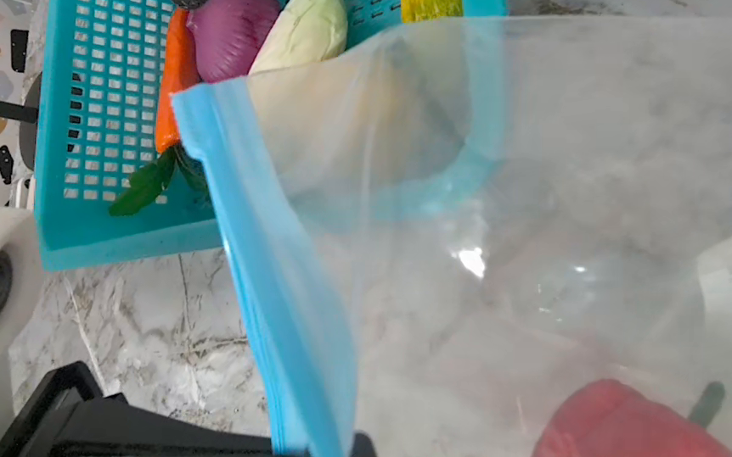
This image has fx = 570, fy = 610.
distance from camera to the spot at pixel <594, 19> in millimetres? 267
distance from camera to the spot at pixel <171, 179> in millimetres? 447
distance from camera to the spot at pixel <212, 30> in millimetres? 358
